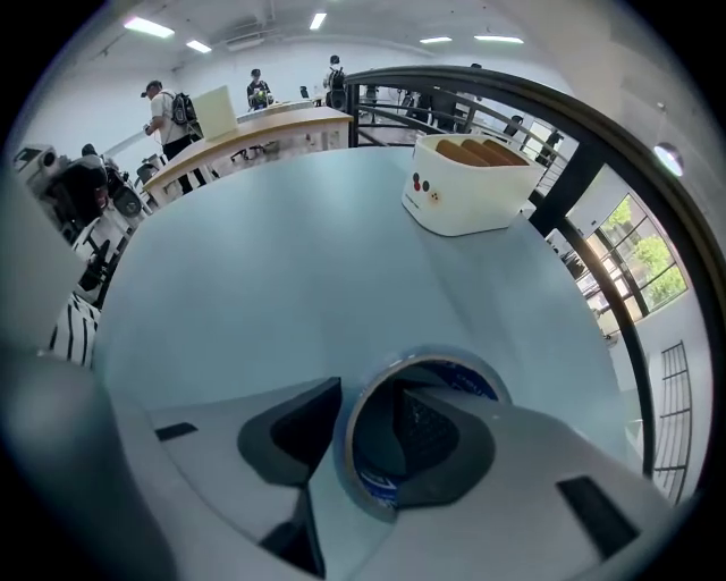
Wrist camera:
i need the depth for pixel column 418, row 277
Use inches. 6 inches
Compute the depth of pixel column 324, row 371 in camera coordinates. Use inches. 5 inches
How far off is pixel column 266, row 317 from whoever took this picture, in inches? 6 inches
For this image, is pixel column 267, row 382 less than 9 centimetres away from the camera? no
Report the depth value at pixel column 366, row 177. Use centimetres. 24 centimetres
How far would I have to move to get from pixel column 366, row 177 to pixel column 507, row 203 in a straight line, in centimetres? 21 centimetres
